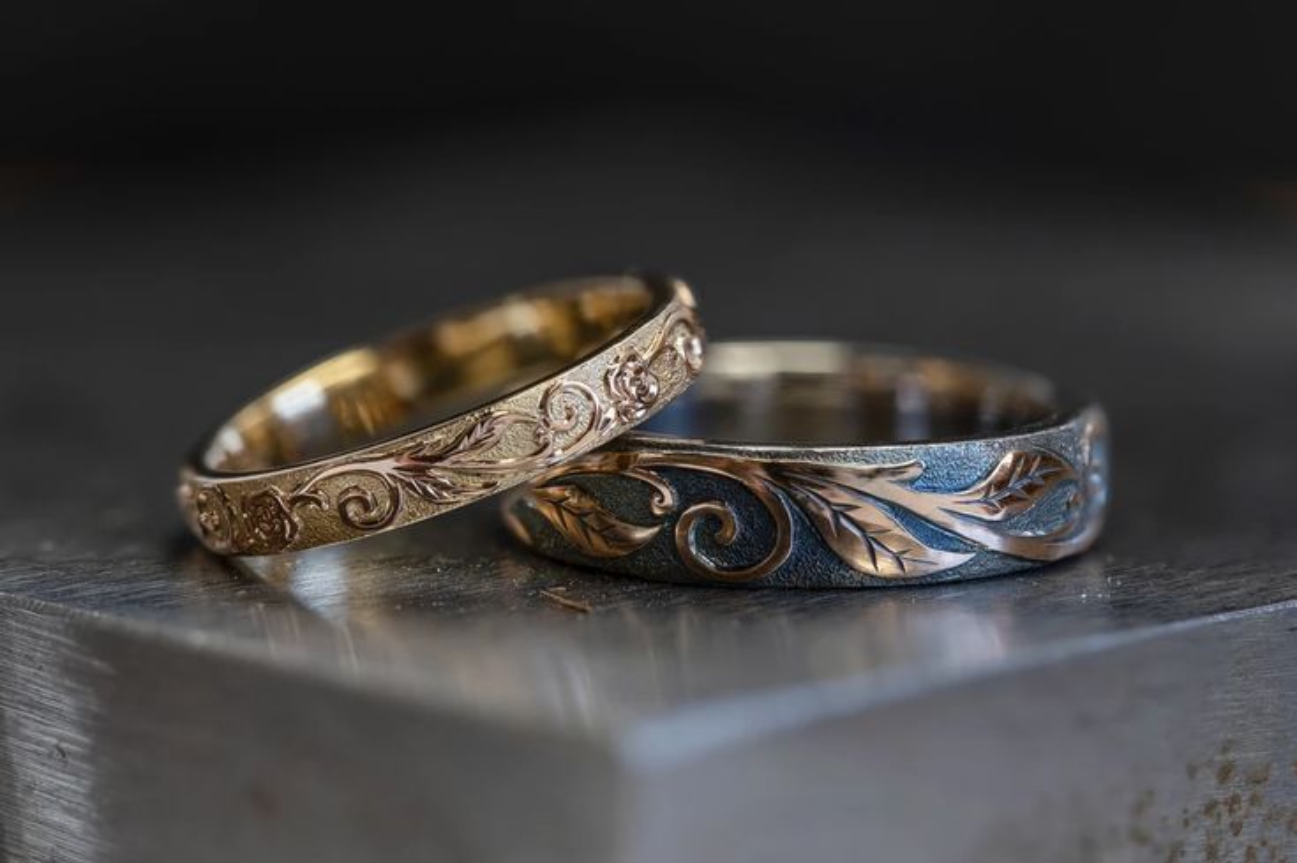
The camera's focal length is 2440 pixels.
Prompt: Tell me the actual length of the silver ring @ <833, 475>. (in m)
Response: 0.021

